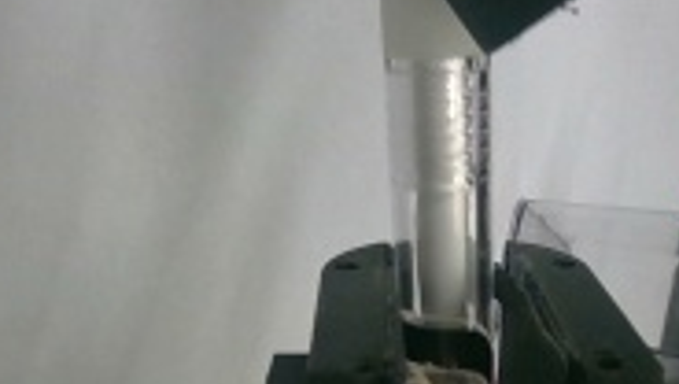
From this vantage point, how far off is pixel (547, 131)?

10.8 inches

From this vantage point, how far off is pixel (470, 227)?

3.1 inches

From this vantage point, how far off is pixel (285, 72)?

6.3 inches

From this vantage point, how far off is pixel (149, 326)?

5.3 inches

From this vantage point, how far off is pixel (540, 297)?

3.3 inches

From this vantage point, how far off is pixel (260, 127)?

6.1 inches

